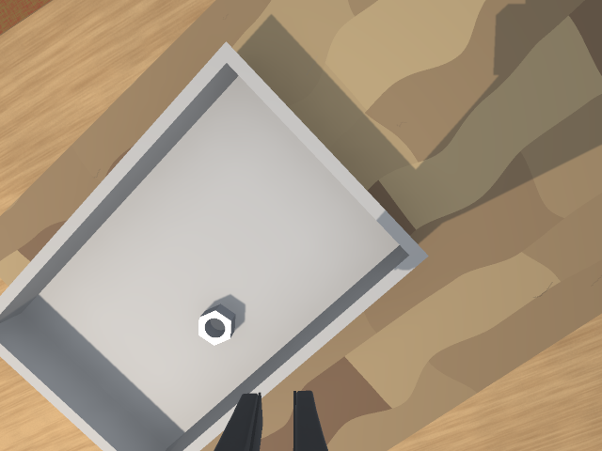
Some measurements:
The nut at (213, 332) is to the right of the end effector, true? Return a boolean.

False

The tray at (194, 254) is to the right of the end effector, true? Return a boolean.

False

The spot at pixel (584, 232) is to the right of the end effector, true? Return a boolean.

True

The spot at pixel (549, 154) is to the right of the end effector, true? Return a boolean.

True

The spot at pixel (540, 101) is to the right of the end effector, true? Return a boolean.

True

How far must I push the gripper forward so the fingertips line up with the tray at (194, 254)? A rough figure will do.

0.09 metres more.

